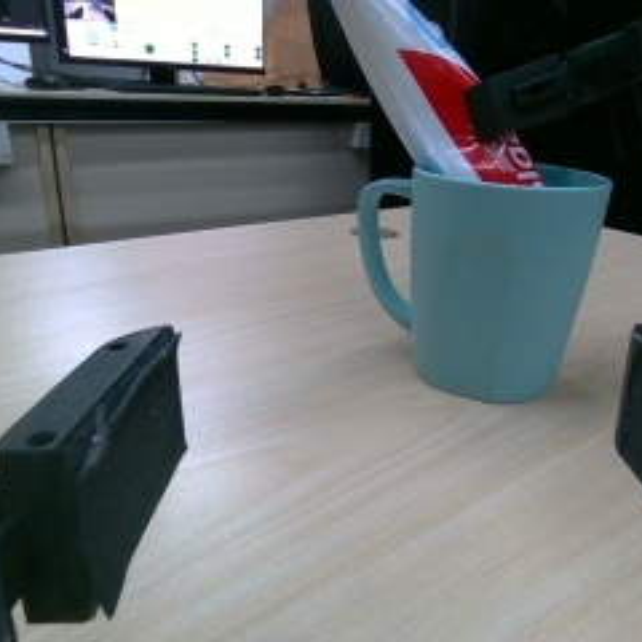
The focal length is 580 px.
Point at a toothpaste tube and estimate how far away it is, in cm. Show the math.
Location: (418, 73)
Edge pixels: (391, 123), (468, 70)
Size in the image = √((468 - 391)² + (123 - 70)²) = 93 px
True size ≈ 4.0 cm
Depth = focal length × true size / size in the image = 580 × 4.0 / 93 = 24.9 cm
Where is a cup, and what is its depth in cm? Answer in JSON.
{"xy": [501, 236], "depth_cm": 23.6}
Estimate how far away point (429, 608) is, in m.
0.162
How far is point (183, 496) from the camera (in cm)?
20.2
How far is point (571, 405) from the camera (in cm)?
27.0
